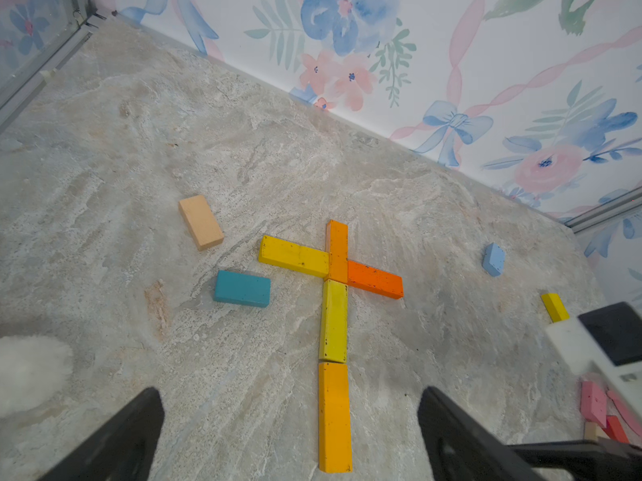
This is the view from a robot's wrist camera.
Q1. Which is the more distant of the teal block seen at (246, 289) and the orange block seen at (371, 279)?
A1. the orange block

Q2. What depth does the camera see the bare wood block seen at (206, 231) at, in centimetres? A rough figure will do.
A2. 30 centimetres

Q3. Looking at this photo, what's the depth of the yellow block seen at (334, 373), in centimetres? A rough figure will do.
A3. 29 centimetres

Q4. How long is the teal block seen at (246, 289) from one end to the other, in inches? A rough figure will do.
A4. 2 inches

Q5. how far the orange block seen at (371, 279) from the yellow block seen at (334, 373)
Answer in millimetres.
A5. 128 millimetres

